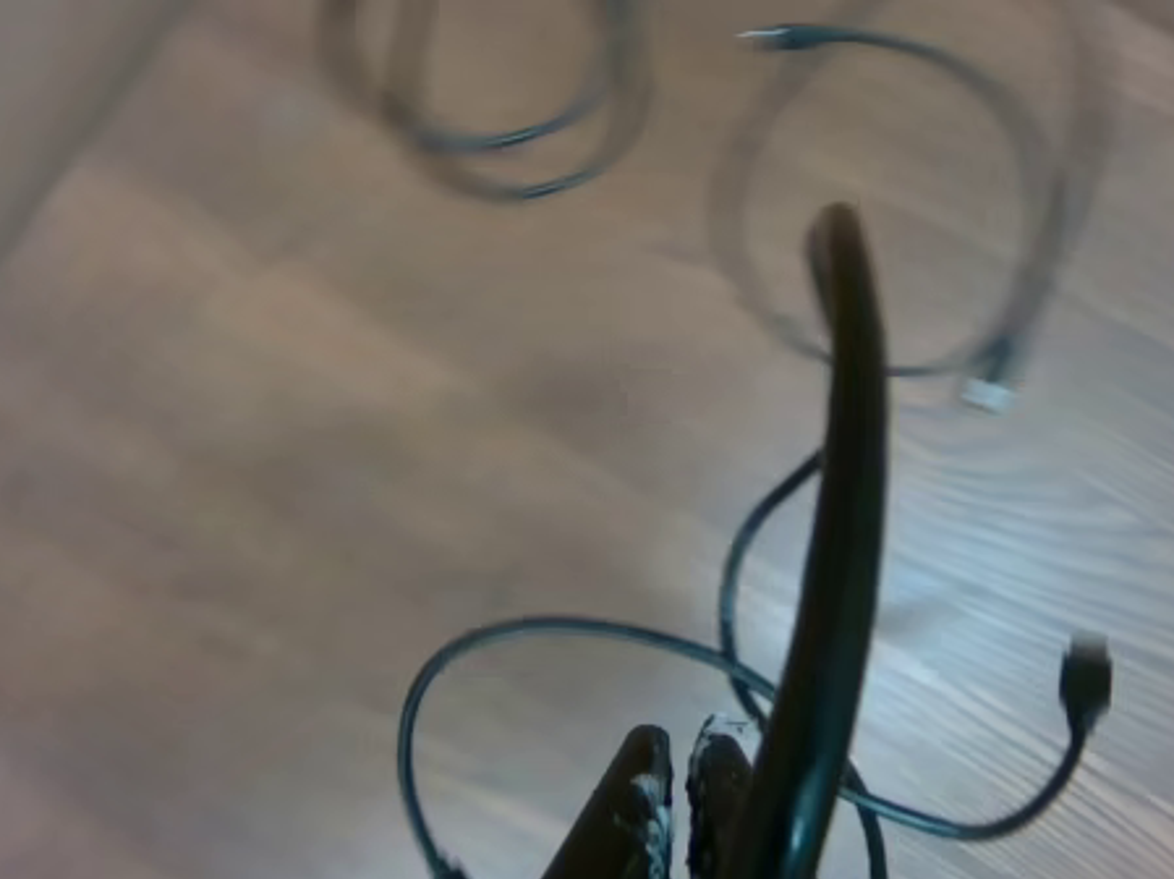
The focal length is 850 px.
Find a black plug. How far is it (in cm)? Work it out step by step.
Pixel: (1089, 668)
Opposite edges: (1086, 637), (1086, 733)
Span in pixels = 733 − 637 = 96 px
True span ≈ 4.8 cm
Depth = focal length × true span / span in pixels = 850 × 4.8 / 96 = 42.5 cm
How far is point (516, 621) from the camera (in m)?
0.433
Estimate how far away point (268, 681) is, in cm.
42.8
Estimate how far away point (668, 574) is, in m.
0.436
